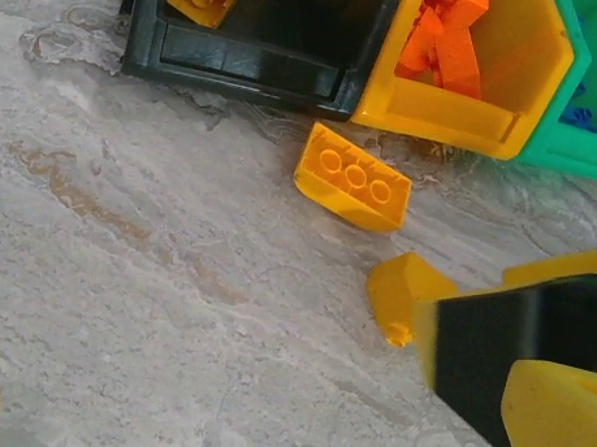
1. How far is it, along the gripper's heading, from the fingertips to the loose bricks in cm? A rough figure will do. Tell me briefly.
18 centimeters more.
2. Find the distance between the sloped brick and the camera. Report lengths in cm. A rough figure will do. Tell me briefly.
That's 25 centimeters.
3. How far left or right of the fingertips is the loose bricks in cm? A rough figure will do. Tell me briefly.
Best guess: 6 centimeters to the right.
